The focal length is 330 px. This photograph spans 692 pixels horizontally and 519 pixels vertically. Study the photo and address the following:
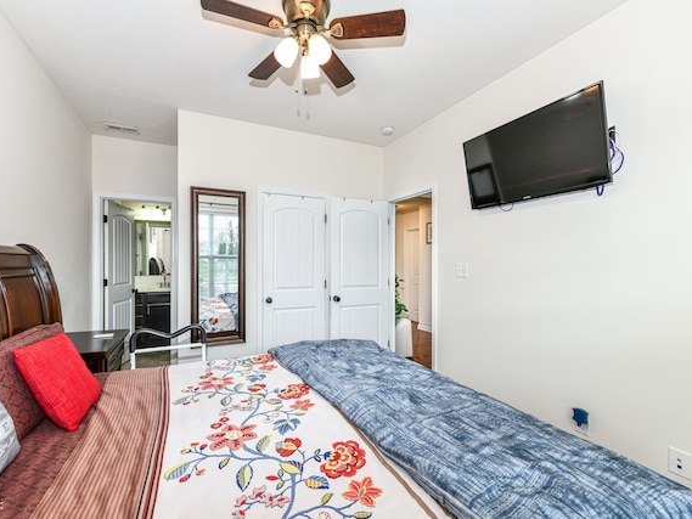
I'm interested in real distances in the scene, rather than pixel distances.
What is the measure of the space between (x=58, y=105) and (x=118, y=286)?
212 cm

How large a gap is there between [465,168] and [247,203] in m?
2.11

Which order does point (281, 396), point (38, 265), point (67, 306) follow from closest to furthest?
point (281, 396)
point (38, 265)
point (67, 306)

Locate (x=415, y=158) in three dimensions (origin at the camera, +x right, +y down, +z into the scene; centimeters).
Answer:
(74, -108, 353)

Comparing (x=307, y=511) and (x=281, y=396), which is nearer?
(x=307, y=511)

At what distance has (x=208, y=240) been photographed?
3113 mm

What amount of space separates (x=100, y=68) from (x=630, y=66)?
3447 millimetres

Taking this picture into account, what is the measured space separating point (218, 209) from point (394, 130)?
2.04m

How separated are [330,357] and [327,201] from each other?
7.25 ft

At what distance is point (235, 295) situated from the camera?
10.6 feet

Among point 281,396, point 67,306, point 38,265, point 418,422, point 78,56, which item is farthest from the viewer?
point 67,306

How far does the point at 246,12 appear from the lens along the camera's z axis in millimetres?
1508

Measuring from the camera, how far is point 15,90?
6.34 ft

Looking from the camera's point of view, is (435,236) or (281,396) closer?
(281,396)

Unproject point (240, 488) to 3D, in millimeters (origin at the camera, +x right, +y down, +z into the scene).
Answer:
(-287, 617, 873)

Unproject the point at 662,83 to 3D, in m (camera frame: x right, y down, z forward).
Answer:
(1.63, -0.91, 1.74)

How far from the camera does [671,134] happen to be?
1.70 metres

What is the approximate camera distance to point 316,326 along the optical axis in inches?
142

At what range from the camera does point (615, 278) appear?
1918 mm

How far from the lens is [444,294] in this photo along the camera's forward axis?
311 cm

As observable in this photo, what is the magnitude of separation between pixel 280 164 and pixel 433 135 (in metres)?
1.61

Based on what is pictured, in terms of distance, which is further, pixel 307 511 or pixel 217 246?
pixel 217 246

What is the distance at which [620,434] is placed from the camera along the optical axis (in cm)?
190
